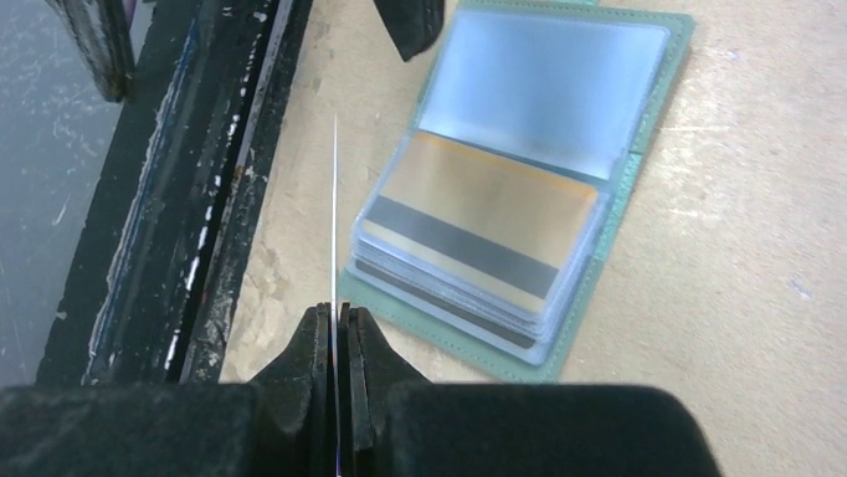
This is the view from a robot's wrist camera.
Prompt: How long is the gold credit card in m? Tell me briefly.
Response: About 0.085 m, I think.

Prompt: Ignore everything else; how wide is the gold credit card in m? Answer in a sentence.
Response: I'd estimate 0.054 m.

